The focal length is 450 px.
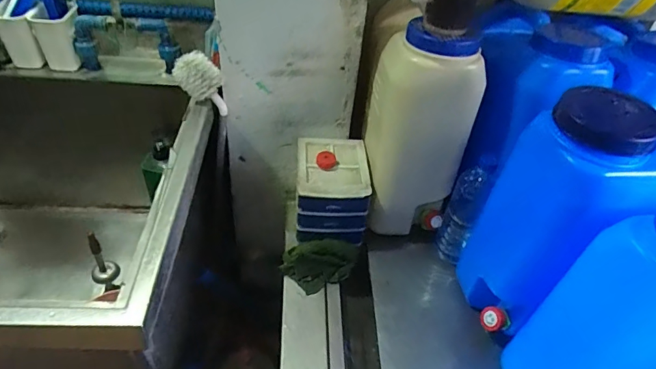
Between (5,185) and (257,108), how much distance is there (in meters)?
0.753

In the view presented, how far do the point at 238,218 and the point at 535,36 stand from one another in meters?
0.738

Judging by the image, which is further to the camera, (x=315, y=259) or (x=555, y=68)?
(x=315, y=259)

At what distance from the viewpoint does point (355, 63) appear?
0.819 metres

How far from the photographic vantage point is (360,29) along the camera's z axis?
76.4cm

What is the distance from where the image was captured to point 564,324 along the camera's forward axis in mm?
595

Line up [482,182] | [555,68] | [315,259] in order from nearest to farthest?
1. [555,68]
2. [482,182]
3. [315,259]

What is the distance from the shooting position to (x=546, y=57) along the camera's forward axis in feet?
2.364

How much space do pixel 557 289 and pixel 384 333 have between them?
0.308 m

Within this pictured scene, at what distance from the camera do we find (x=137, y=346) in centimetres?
54.1

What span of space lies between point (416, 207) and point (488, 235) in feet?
0.531

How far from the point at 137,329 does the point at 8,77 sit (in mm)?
809

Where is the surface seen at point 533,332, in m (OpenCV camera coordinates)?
(0.298, 0.215, 0.662)

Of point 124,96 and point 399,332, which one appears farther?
point 124,96

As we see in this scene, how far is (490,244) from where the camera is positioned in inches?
29.45

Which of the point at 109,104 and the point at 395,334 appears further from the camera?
the point at 109,104

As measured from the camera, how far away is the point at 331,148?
35.52 inches

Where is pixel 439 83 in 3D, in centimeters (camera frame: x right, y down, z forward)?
(17.1, -15.5, 69.6)

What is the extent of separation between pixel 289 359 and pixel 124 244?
2.113ft

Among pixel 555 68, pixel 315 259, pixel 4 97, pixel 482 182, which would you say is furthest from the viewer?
pixel 4 97

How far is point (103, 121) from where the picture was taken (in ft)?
3.947

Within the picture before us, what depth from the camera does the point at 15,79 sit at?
1.038 metres

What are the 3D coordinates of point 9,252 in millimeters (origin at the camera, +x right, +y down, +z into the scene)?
(-767, 165, 1096)
